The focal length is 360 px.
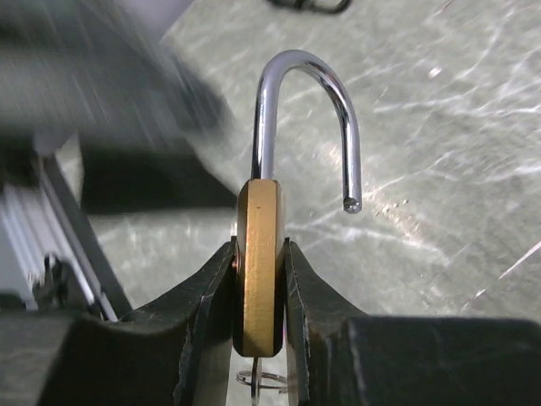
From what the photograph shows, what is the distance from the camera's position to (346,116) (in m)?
0.159

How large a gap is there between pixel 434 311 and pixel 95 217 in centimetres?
28.6

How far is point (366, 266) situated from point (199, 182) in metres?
0.227

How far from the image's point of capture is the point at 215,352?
0.097 meters

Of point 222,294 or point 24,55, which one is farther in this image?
point 222,294

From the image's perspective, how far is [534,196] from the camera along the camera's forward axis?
0.994 ft

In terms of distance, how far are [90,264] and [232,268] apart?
43.0 centimetres

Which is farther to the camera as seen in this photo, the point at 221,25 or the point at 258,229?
the point at 221,25

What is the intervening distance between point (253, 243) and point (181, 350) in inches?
1.68

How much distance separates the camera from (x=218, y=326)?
0.102m

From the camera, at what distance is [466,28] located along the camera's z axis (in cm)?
35.2

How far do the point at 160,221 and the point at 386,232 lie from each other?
0.892 ft

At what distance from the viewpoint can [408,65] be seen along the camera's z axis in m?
0.368

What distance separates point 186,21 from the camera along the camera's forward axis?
1.644 ft

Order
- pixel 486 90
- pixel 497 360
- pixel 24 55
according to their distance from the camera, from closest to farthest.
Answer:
pixel 497 360
pixel 24 55
pixel 486 90

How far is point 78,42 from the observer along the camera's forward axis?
83mm

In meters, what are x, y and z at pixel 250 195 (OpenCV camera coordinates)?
(-0.006, -0.002, 0.106)

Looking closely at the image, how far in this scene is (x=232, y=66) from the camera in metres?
0.454

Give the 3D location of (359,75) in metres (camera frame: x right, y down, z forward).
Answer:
(0.097, -0.138, 0.386)

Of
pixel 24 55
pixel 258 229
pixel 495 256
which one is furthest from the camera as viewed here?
pixel 495 256

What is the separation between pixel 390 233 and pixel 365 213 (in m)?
0.031

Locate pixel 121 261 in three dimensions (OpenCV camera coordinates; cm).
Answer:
(-19.2, 7.6, 46.0)

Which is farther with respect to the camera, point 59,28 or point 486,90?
point 486,90
